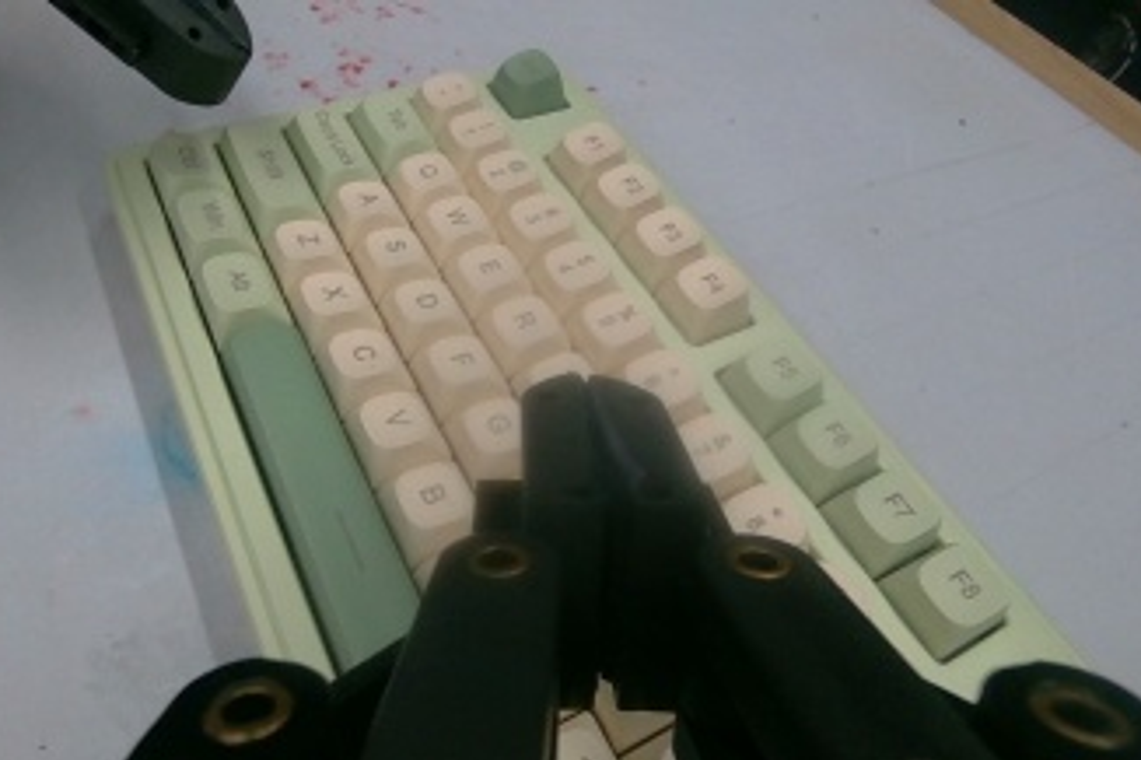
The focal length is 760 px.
For a two-finger grasp, how wide is the Ctrl key at (x=943, y=590)?
0.7 in.
From where this photo was taken, how far away is the keyboard at (x=418, y=246)?
7.4 in.
Length of the straight line joining the keyboard at (x=418, y=246) and the Ctrl key at (x=943, y=590)?
5.4 in.
